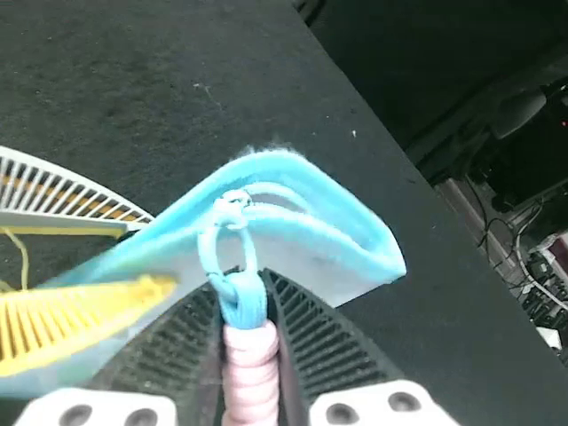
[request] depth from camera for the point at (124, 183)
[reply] 0.346 metres.
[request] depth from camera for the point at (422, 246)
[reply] 0.435 metres.
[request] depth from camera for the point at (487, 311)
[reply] 0.432 metres.
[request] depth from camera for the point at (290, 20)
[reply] 0.505 metres.
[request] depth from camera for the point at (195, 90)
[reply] 0.411 metres.
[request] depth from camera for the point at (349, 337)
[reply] 0.098 metres.
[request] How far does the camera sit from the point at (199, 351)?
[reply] 0.092 metres.
